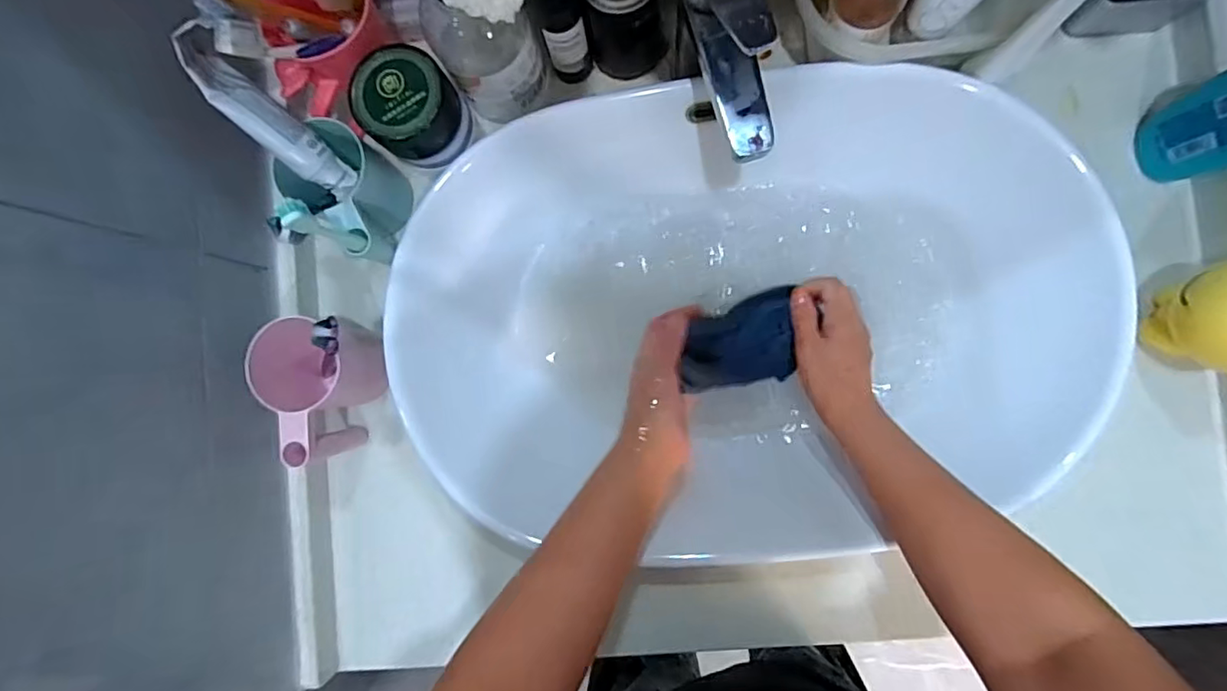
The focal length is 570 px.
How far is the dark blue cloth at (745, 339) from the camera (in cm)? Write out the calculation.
Edge pixels: (679, 360), (796, 360)
Physical size ≈ 10.3 cm
Apparent size = 796 − 679 = 117 px
Depth = focal length × physical size / apparent size = 570 × 10.3 / 117 = 50.2 cm
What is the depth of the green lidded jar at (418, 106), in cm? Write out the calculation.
Edge pixels: (363, 60), (459, 155)
Physical size ≈ 11.0 cm
Apparent size = √((459 − 363)² + (155 − 60)²) = 135 px
Depth = focal length × physical size / apparent size = 570 × 11.0 / 135 = 46.4 cm
